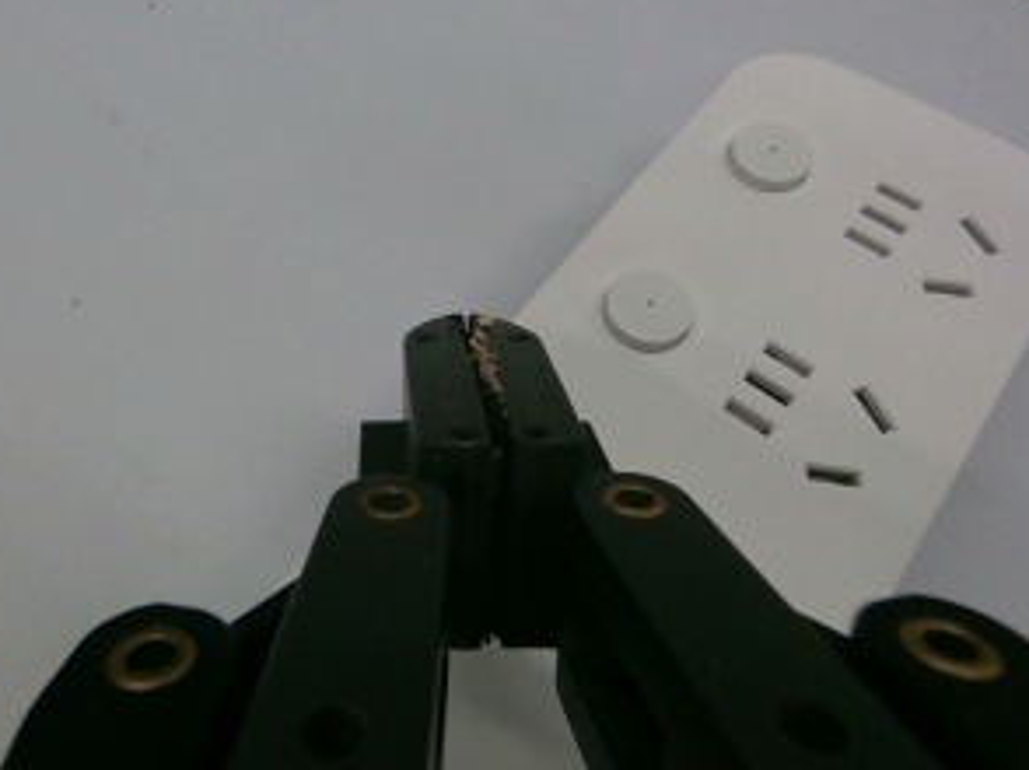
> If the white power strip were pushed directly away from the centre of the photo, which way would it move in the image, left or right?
right
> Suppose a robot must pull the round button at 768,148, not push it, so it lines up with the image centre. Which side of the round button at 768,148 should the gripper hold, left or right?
left
